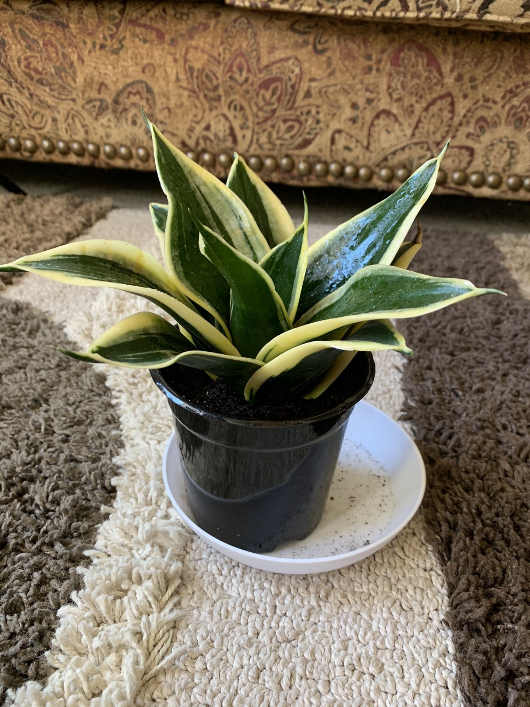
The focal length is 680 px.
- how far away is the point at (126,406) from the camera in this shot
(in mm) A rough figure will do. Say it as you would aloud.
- Five hundred fifteen millimetres.
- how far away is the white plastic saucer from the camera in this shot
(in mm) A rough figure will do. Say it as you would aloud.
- Four hundred thirty-two millimetres.
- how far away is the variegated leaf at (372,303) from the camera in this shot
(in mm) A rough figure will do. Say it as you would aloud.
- Two hundred eighty-two millimetres.
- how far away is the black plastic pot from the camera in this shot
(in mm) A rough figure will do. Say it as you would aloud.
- Three hundred fifty-three millimetres.
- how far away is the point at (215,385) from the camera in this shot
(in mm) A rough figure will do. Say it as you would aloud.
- Three hundred fifty-six millimetres.
